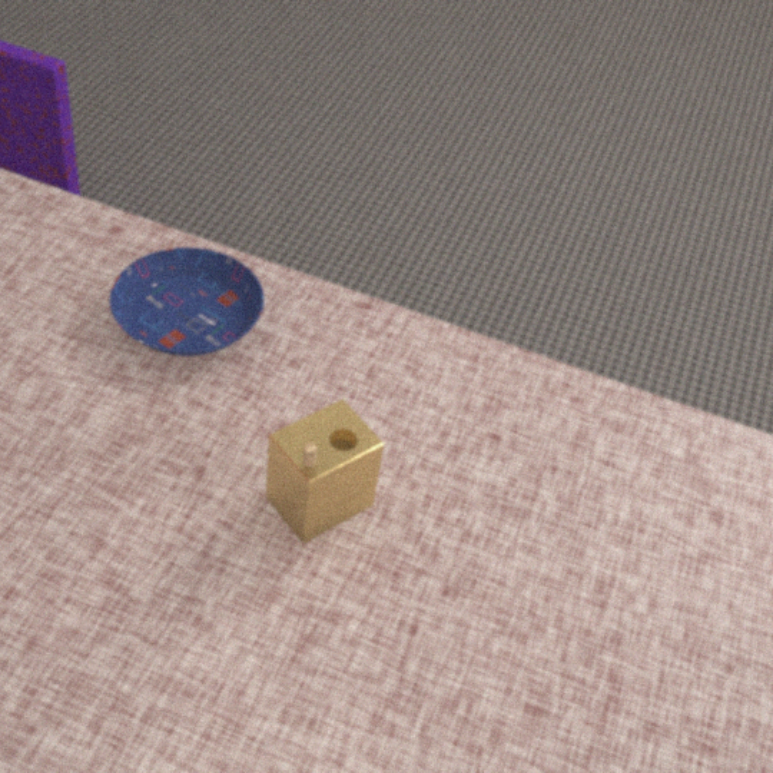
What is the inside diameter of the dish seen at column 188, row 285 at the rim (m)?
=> 0.117
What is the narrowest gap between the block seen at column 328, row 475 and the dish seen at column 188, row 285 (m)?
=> 0.122
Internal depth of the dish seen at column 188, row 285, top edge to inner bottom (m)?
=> 0.019
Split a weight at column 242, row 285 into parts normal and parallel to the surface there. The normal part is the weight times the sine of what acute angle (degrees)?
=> 39
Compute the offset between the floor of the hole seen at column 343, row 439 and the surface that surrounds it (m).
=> 0.011
